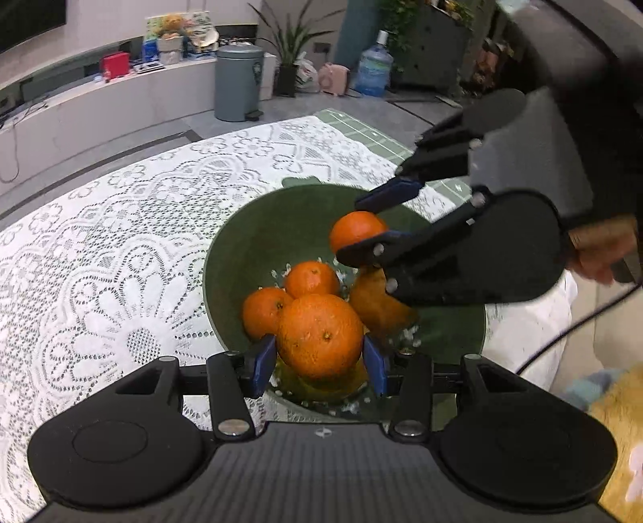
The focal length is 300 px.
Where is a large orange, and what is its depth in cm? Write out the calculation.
Position in the image: (320, 333)
Opposite edges: (277, 335), (362, 338)
Apparent span = sqrt((362 - 277)^2 + (338 - 335)^2) = 85 px
Actual span ≈ 4.3 cm
Distance from the camera = focal length * actual span / apparent span = 300 * 4.3 / 85 = 15.2 cm
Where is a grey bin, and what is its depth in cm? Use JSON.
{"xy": [240, 64], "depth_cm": 116.9}
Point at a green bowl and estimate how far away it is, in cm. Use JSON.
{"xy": [284, 227], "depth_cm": 25.8}
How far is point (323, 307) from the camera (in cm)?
15.1
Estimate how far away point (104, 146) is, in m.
1.12
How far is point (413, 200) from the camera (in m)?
0.42
